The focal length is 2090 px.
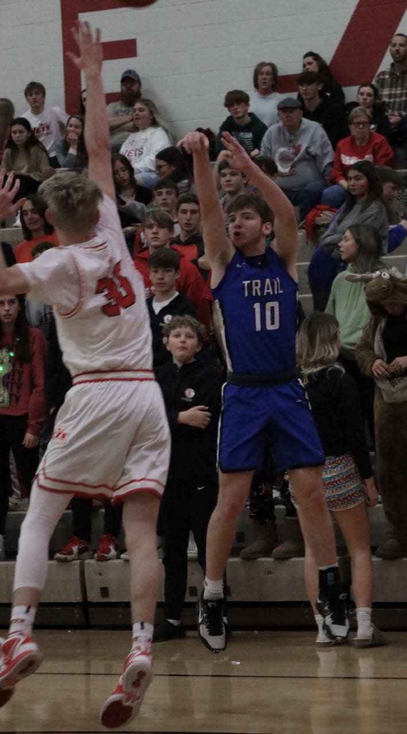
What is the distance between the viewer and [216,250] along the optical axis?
9.90m

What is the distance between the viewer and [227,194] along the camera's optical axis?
53.6 ft

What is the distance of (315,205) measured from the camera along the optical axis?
17891 mm

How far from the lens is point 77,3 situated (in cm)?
2498

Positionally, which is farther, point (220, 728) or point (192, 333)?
point (192, 333)

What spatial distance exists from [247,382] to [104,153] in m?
2.06

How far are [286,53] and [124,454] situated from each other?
51.7 feet

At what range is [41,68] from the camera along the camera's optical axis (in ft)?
83.0

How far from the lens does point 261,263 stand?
991cm

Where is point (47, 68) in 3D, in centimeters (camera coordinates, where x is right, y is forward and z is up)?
(-188, 2527, 360)

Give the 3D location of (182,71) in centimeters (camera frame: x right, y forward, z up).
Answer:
(-24, 2416, 341)

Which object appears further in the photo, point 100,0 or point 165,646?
point 100,0

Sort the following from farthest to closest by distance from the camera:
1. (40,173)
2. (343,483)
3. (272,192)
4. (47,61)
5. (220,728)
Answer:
(47,61), (40,173), (343,483), (272,192), (220,728)

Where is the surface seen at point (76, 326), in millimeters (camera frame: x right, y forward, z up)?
(-470, 7766, 150)

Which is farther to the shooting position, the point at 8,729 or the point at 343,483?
the point at 343,483

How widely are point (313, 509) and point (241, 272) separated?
1.17m

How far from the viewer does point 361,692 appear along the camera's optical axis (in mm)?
8734

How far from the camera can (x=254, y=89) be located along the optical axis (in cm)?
2311

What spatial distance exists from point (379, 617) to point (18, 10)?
15.1 metres

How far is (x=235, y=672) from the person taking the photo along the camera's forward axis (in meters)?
9.88

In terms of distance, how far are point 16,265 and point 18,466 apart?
21.7 ft

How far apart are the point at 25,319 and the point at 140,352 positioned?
6291 millimetres

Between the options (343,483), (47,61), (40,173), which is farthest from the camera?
(47,61)
